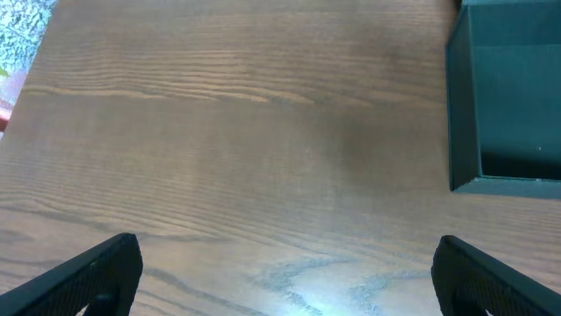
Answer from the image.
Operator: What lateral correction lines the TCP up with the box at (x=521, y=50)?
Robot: 10.9 inches to the right
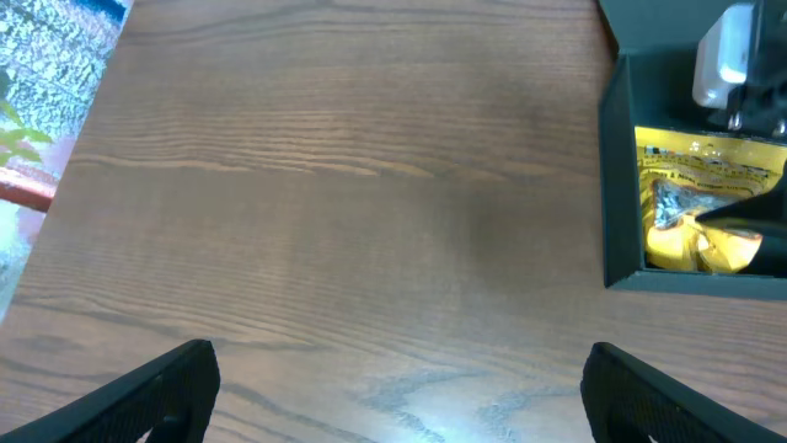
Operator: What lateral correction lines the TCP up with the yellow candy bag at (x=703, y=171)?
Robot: 9.8 inches to the right
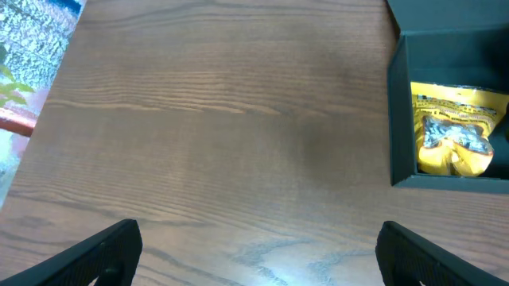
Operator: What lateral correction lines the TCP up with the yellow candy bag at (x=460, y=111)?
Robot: 9.8 inches to the right
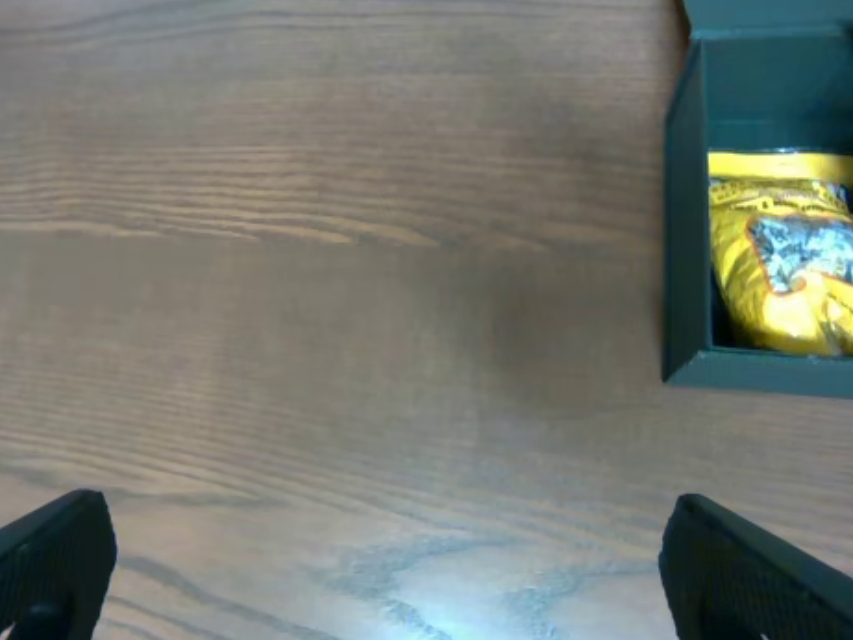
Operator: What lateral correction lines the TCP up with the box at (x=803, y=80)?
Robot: 9.3 inches to the right
